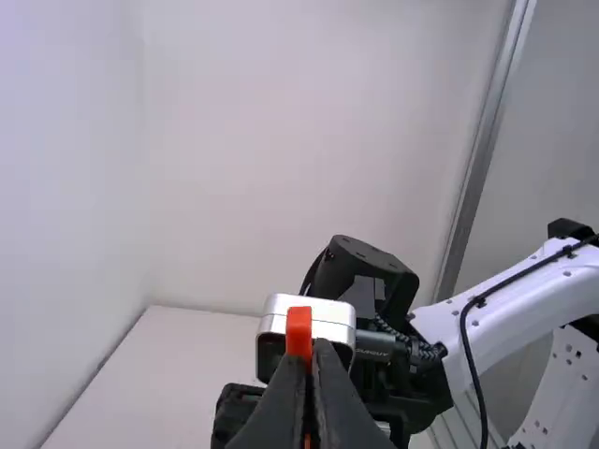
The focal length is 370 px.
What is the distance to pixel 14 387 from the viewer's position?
538 mm

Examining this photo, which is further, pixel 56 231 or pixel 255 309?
pixel 255 309

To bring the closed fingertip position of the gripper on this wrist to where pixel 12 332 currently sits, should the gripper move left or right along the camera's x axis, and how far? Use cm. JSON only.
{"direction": "left", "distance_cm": 42.7}

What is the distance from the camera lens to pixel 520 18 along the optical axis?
2.432 ft

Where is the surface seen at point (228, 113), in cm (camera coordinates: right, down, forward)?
(-18.3, -26.7, 84.9)

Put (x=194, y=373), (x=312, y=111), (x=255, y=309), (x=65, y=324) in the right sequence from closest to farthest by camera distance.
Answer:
(x=65, y=324), (x=194, y=373), (x=312, y=111), (x=255, y=309)

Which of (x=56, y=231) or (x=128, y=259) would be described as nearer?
(x=56, y=231)

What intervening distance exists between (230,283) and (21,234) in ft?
1.75

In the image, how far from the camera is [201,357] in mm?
830

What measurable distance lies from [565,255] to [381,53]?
24.89 inches

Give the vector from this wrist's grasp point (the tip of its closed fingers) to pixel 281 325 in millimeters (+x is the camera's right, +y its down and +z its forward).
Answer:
(-12, 7, 59)

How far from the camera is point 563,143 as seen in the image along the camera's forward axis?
0.84 m

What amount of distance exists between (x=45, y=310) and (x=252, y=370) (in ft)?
1.37

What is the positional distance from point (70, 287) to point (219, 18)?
0.62 meters

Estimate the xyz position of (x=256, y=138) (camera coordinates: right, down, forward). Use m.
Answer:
(-0.120, -0.212, 0.868)

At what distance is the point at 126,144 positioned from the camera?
0.80 metres

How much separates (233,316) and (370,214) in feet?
1.51

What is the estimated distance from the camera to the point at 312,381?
0.263ft

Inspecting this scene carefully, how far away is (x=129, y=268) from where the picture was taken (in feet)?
2.87

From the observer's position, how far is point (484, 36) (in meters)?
0.79

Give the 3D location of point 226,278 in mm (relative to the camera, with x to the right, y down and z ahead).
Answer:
(-220, 136, 988)

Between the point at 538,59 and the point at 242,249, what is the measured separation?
81.0 cm

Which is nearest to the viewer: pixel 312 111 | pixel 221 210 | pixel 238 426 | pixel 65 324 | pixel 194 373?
pixel 238 426

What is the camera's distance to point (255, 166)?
0.89m

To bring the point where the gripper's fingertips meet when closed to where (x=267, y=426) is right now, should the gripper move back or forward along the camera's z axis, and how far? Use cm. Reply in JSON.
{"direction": "back", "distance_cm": 3.8}

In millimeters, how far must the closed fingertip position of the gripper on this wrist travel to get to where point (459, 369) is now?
242

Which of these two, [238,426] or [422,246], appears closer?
[238,426]
